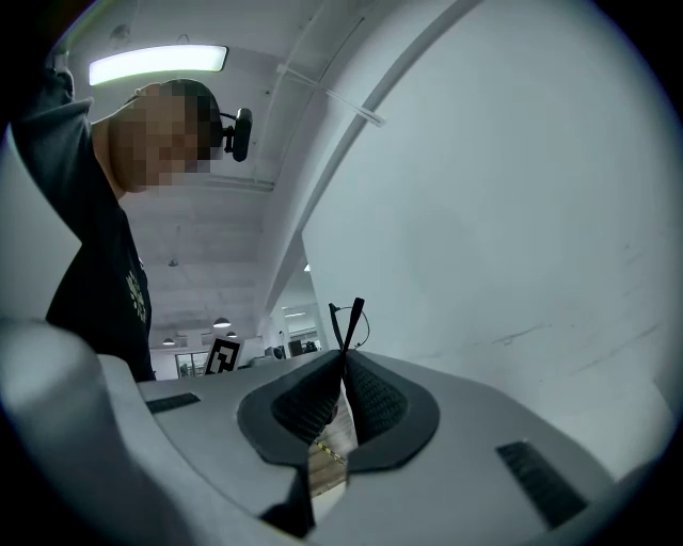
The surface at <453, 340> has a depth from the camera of 42.6 cm.
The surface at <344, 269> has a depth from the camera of 88.9 cm.
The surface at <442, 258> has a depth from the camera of 45.6 cm.
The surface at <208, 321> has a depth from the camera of 459.3 cm.
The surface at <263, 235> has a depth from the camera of 288.7 cm.
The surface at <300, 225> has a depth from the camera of 130.9 cm.
